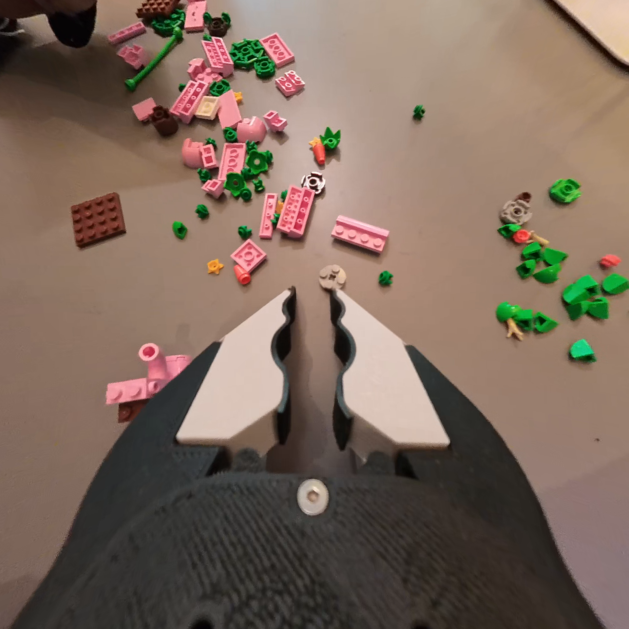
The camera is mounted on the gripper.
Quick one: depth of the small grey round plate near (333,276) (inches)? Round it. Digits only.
6

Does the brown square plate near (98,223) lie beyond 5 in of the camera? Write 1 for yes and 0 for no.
1

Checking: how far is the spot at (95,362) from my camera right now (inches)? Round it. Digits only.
6

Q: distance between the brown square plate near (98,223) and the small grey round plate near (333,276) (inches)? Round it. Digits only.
6

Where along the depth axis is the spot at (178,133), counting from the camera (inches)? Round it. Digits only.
8

